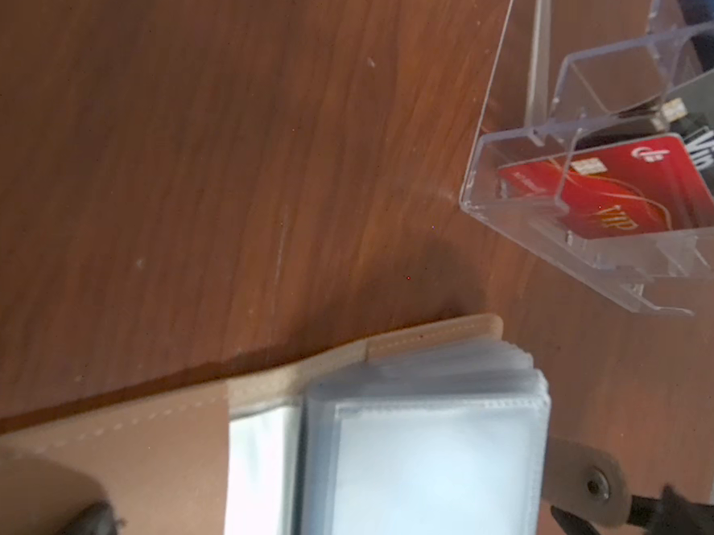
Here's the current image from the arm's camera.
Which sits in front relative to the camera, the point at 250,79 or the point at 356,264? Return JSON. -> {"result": "point at 250,79"}
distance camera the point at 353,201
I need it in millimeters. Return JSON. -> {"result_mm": 135}
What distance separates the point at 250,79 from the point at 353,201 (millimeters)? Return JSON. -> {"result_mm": 39}
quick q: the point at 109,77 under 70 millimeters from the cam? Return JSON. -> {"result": false}
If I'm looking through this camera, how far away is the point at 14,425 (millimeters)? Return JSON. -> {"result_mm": 93}
